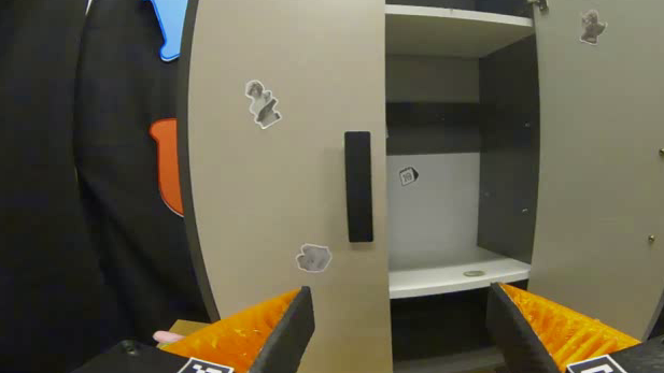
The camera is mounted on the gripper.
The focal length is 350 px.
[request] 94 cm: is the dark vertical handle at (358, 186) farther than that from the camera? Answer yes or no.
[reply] no
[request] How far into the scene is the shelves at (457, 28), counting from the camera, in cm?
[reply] ~44.0 cm
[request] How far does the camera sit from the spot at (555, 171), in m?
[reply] ~0.391 m
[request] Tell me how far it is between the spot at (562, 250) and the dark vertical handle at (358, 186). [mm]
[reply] ~291 mm
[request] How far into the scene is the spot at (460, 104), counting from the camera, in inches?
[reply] ~26.9 in
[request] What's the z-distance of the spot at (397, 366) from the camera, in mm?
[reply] ~539 mm
